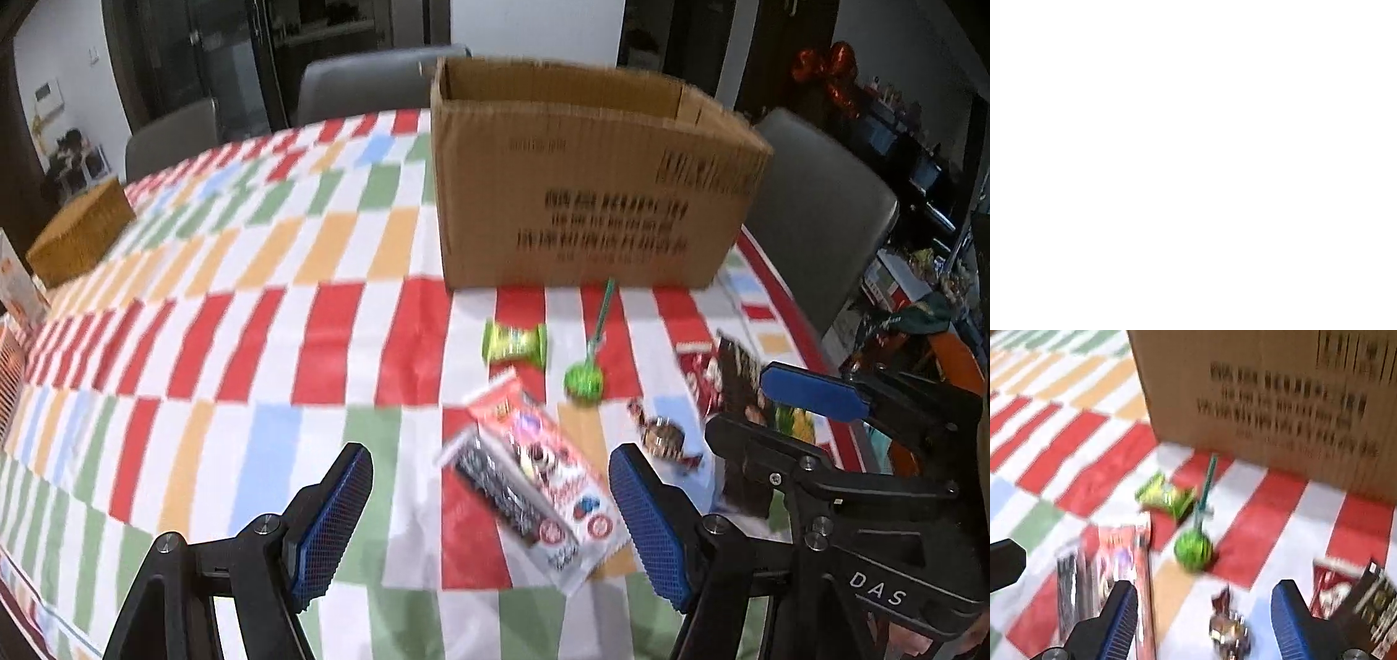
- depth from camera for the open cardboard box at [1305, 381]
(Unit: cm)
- around 19.9 cm
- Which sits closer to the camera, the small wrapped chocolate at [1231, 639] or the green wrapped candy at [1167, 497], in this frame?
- the small wrapped chocolate
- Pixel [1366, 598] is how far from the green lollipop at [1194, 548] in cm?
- around 10.7 cm
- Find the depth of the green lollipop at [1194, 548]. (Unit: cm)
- around 22.2 cm
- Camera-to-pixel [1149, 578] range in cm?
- around 23.4 cm
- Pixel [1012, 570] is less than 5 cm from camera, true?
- no
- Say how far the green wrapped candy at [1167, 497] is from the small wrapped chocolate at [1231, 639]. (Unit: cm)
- around 11.5 cm
